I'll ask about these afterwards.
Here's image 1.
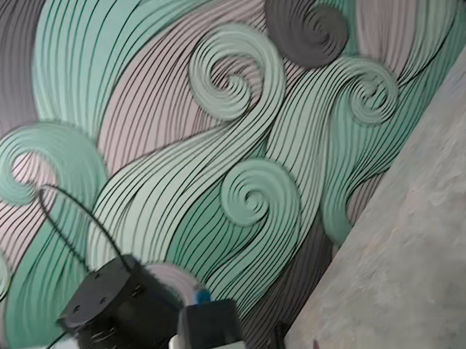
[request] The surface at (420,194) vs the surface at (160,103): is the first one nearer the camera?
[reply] Yes.
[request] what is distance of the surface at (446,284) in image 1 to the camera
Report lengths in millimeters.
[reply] 411 mm.
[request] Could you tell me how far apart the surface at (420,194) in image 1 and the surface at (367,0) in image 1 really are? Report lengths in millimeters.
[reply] 355 mm.
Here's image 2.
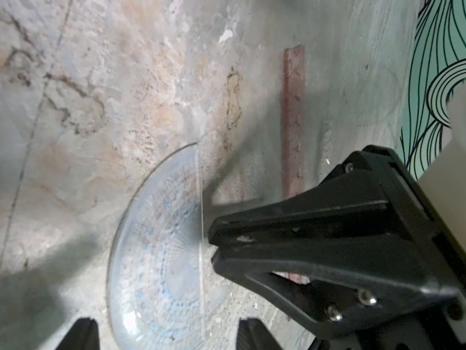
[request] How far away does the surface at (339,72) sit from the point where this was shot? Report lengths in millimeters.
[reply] 287 mm.
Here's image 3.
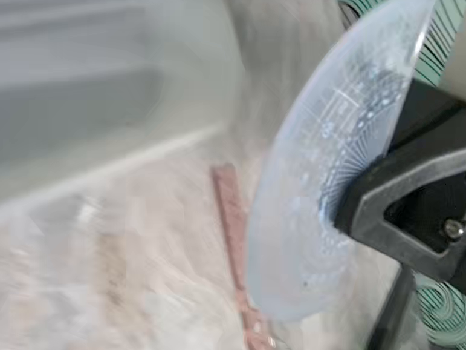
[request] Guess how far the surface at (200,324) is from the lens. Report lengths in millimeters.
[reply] 303 mm.
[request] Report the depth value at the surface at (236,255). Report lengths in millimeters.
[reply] 344 mm.
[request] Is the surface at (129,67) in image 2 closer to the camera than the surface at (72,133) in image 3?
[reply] Yes.
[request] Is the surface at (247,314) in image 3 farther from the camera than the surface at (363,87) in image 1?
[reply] No.
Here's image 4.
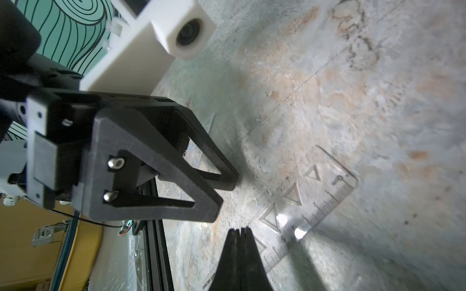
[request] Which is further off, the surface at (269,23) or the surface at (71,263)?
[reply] The surface at (71,263).
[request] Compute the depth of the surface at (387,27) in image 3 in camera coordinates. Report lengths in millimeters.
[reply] 99 mm.
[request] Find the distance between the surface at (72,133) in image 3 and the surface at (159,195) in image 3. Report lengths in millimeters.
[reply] 70 mm.
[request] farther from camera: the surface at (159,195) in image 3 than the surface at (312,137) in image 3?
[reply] Yes.
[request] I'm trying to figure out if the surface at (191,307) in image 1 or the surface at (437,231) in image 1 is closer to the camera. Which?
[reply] The surface at (191,307) in image 1.
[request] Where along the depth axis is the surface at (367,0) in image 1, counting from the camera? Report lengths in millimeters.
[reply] 662 mm.
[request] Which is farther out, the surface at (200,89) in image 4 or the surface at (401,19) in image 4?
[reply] The surface at (200,89) in image 4.
